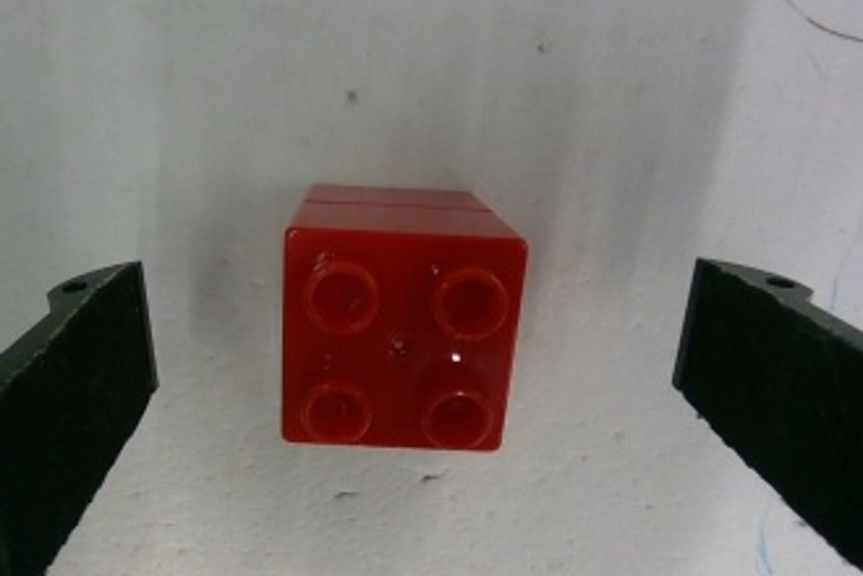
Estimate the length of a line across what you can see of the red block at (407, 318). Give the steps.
Real size: about 3.1 cm
Opposite edges: (282, 312), (520, 324)
Size in the image = sqrt((520 - 282)^2 + (324 - 312)^2) = 238 px
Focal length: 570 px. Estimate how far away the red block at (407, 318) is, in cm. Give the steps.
Distance from the camera = focal length * real size / size in the image = 570 * 3.1 / 238 = 7.4 cm
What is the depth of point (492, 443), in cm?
7.7
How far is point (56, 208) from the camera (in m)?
0.107
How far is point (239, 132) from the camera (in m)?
0.103
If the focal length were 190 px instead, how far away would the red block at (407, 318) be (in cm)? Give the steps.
Distance from the camera = focal length * real size / size in the image = 190 * 3.1 / 238 = 2.5 cm
